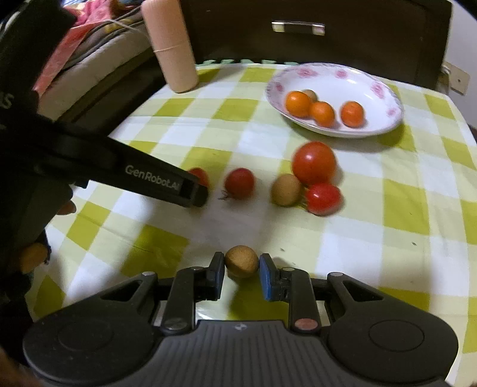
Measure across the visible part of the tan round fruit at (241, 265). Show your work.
Actual size ≈ 2.1 cm
Edge pixels: (241, 245), (241, 277)
Size in the image = 277 − 245 = 32 px
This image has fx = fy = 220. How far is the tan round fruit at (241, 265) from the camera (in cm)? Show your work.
Distance from the camera = focal length × actual size ÷ size in the image = 220 × 2.1 ÷ 32 = 14.4 cm
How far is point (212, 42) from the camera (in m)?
0.383
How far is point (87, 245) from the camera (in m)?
0.210
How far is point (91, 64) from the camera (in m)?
0.253
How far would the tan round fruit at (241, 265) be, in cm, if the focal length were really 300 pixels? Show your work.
Distance from the camera = focal length × actual size ÷ size in the image = 300 × 2.1 ÷ 32 = 19.7 cm
